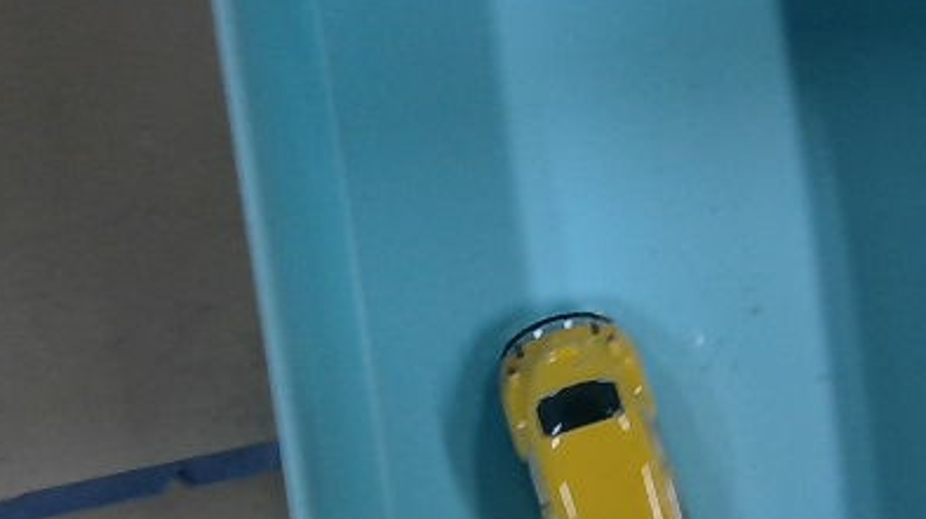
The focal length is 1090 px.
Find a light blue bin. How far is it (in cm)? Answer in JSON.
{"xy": [252, 160], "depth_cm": 26.9}
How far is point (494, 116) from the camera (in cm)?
36.9
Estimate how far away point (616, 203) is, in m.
0.37
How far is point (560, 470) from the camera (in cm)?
33.5
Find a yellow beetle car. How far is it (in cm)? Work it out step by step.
Pixel: (609, 489)
Edge pixels: (543, 518), (672, 474)
Apparent size = √((672 − 543)² + (518 − 474)²) = 136 px
Physical size ≈ 4.2 cm
Depth = focal length × physical size / apparent size = 1090 × 4.2 / 136 = 33.7 cm
